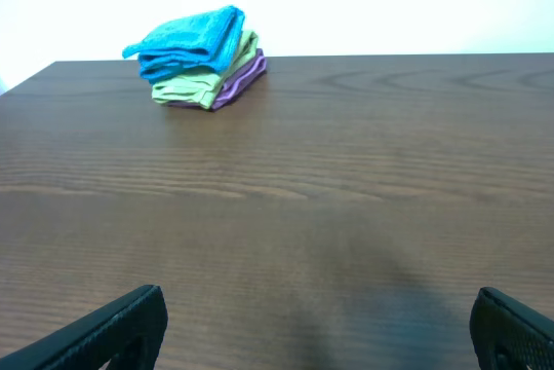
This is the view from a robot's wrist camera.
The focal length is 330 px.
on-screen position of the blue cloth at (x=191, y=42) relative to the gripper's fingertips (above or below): Above.
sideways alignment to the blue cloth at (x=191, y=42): 15 centimeters left.
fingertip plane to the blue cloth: 37 centimeters.
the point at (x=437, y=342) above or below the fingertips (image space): Below.
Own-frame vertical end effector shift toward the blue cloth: Up.
